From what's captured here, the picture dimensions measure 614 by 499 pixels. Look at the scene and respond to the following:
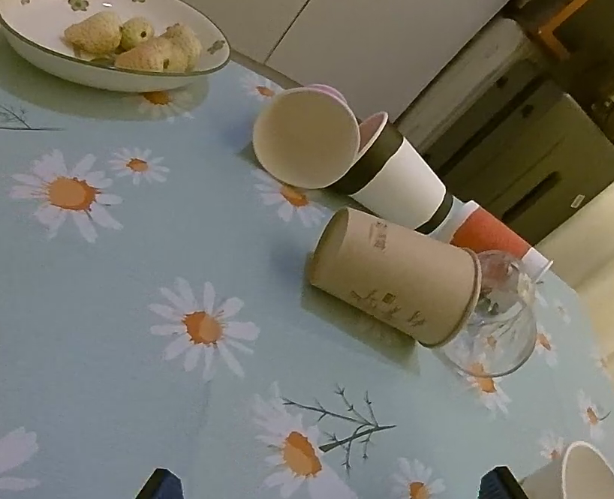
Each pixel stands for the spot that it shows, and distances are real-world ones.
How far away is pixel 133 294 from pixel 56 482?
9.6 cm

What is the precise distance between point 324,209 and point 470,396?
0.569 ft

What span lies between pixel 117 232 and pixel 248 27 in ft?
4.638

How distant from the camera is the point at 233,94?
1.312 feet

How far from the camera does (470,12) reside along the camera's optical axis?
134.4 centimetres

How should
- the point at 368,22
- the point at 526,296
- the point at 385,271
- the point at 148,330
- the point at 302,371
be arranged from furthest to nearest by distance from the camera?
the point at 368,22, the point at 526,296, the point at 385,271, the point at 302,371, the point at 148,330

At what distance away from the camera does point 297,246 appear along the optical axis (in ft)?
0.989

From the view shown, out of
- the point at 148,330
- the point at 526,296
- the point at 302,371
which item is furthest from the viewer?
the point at 526,296

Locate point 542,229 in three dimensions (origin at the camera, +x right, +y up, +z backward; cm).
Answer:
(69.8, 8.9, -127.4)

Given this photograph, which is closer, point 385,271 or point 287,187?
point 385,271

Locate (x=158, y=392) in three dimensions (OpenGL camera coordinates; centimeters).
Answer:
(-6.3, -5.7, -18.1)

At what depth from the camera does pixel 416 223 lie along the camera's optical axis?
1.193 feet

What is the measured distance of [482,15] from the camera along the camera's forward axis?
4.410ft

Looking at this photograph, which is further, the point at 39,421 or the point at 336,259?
the point at 336,259

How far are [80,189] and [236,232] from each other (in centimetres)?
9.6

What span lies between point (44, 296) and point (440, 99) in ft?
4.977

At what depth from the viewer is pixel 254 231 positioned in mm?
287

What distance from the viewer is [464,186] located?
49.64 inches

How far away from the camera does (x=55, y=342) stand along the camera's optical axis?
170 mm

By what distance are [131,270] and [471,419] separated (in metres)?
0.233

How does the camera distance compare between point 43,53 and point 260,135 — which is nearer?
point 43,53

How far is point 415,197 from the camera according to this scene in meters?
0.353

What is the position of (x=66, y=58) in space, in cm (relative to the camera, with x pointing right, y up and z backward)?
(-15.0, 12.9, -25.0)
